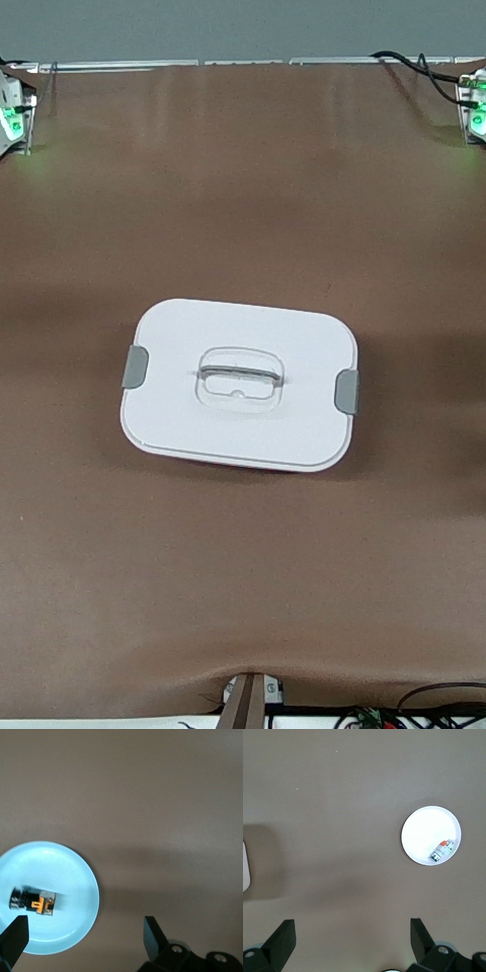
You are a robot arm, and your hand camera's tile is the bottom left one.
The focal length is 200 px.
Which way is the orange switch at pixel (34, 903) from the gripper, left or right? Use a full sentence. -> From the hand's current position, the orange switch at pixel (34, 903) is to the left.
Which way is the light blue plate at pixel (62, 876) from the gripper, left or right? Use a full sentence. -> From the hand's current position, the light blue plate at pixel (62, 876) is to the left.
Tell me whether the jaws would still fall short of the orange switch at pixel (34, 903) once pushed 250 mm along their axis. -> No.
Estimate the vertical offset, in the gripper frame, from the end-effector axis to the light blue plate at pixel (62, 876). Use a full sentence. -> Seen from the wrist camera, the light blue plate at pixel (62, 876) sits off the gripper axis vertically, at 9 mm up.
